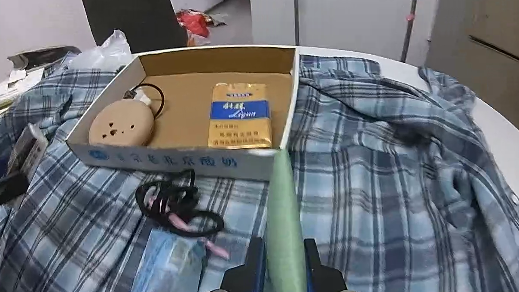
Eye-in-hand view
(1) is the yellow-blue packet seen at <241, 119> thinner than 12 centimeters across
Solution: yes
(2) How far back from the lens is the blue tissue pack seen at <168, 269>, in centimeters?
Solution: around 15.0 centimeters
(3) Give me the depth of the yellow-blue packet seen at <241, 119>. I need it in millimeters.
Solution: around 224 millimeters
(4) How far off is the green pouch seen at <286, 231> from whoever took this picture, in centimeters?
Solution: around 11.6 centimeters
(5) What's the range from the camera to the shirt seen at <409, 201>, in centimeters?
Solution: around 20.3 centimeters
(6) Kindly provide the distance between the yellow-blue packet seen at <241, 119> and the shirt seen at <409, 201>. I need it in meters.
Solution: around 0.160 meters
